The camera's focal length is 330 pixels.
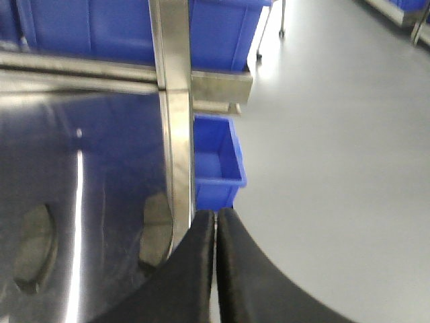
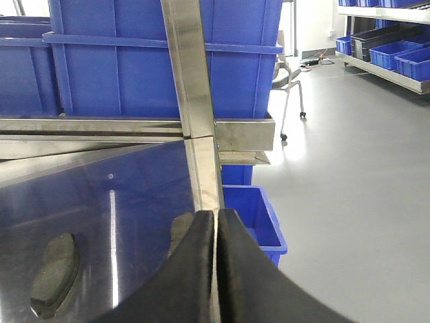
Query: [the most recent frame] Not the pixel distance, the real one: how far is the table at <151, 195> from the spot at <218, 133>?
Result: 11.4 inches.
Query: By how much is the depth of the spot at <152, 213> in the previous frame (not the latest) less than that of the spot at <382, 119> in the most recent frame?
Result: 97.5 inches.
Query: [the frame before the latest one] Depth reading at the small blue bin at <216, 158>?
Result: 57.8 inches.
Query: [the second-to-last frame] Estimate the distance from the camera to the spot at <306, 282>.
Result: 49.3 inches.
